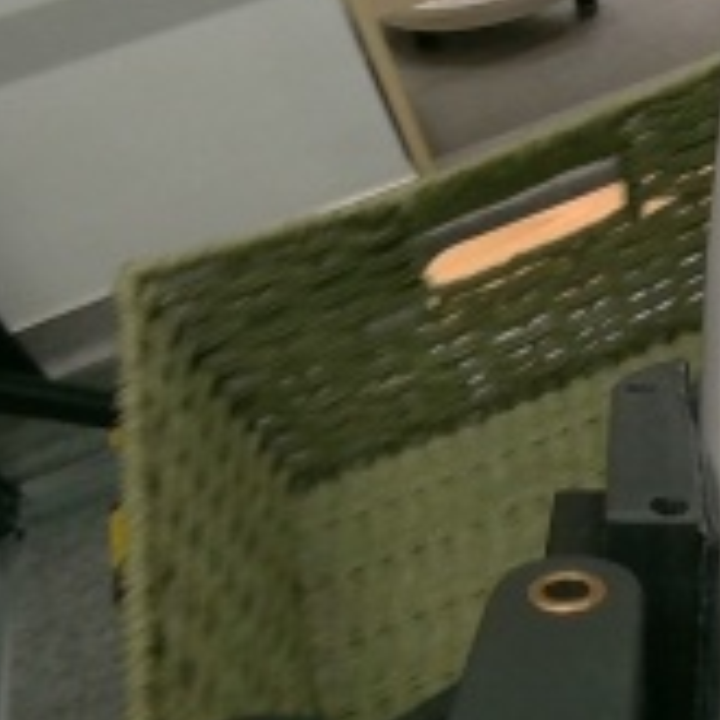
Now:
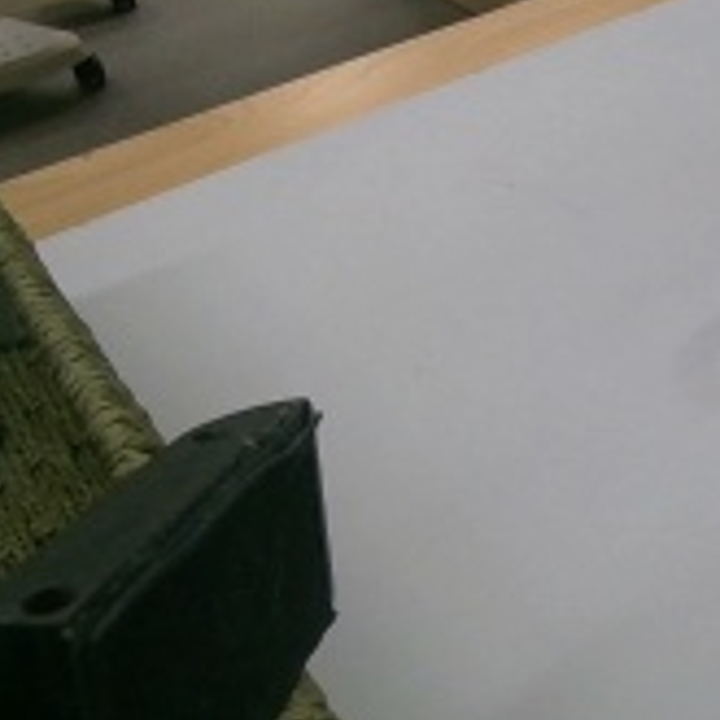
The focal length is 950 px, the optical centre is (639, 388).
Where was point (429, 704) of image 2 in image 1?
out of view
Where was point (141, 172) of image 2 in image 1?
out of view
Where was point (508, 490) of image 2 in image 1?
out of view
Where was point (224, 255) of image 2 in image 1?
out of view
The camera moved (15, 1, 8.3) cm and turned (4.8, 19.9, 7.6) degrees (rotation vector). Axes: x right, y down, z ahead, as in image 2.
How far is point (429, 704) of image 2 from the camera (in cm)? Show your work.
In image 1: out of view, so can't triangulate
Depth ≈ 24.1 cm
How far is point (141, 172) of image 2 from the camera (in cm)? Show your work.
In image 1: out of view, so can't triangulate
Depth ≈ 44.4 cm
